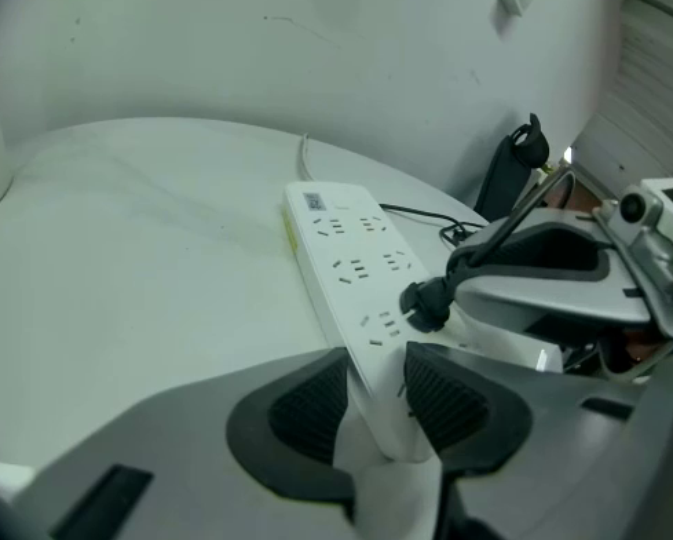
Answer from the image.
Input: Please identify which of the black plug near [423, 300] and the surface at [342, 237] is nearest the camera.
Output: the black plug near [423, 300]
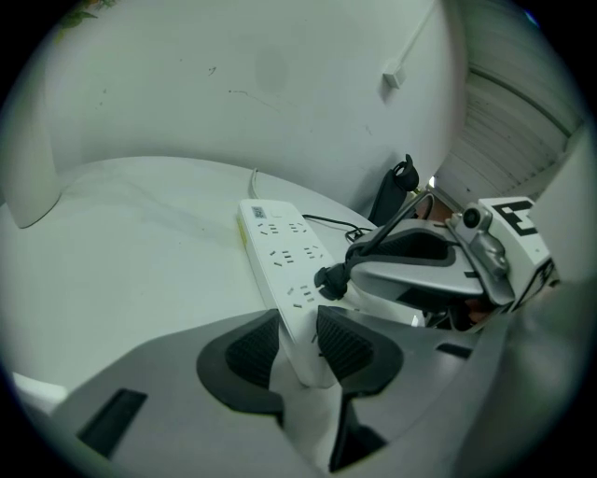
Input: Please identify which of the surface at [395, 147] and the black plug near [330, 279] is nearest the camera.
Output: the black plug near [330, 279]
